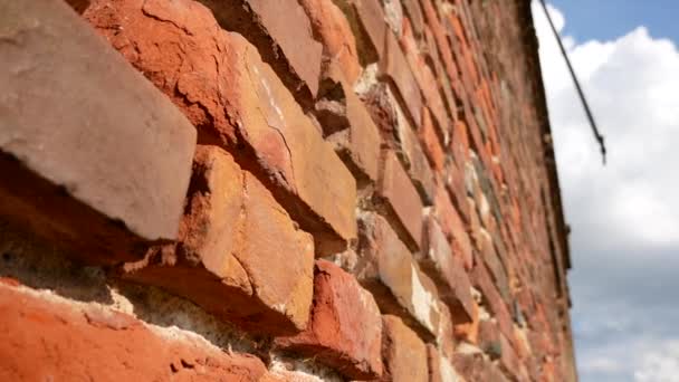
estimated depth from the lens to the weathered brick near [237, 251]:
60.0 cm
